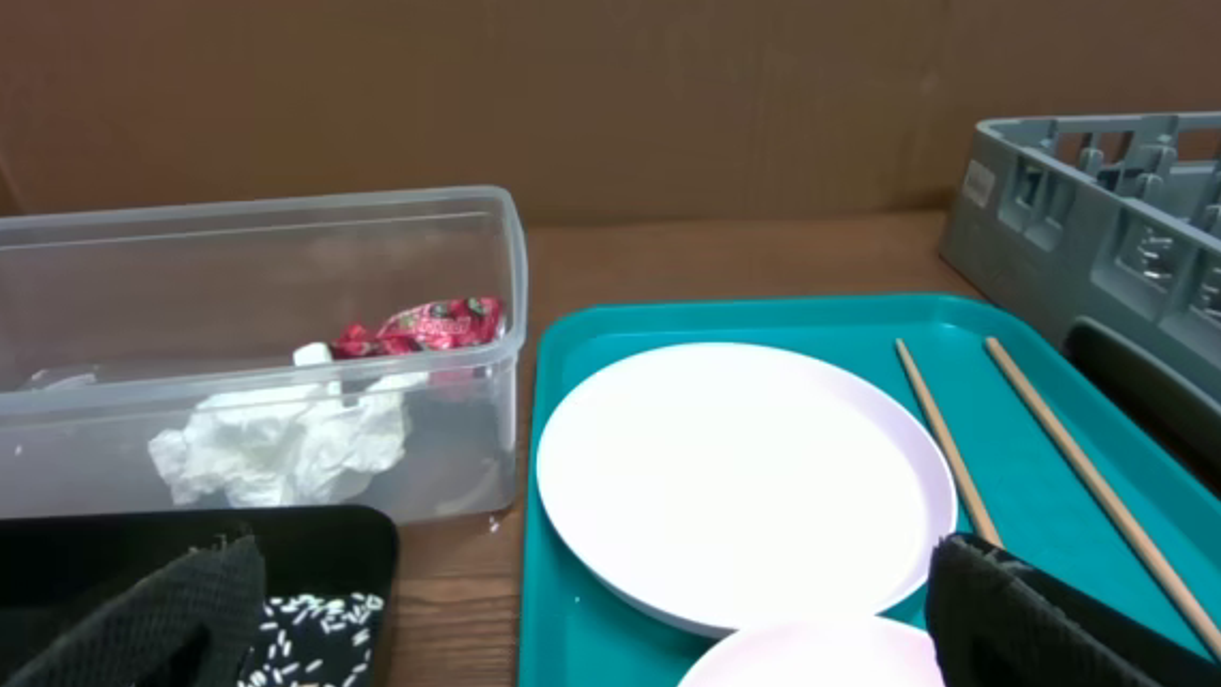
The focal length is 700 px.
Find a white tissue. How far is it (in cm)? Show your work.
Pixel: (281, 448)
Edges: (155, 460), (404, 434)
Size in the image = √((404 − 155)² + (460 − 434)²) = 250 px
Physical size ≈ 9.6 cm
Depth = focal length × physical size ÷ size in the image = 700 × 9.6 ÷ 250 = 26.9 cm
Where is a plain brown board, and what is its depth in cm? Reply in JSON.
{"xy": [646, 73], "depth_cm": 55.7}
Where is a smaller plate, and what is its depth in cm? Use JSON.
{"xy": [864, 655], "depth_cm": 21.6}
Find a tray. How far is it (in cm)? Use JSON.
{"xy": [599, 651], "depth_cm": 26.4}
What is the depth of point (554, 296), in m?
0.510
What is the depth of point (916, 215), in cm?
62.4
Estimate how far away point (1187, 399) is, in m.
0.343
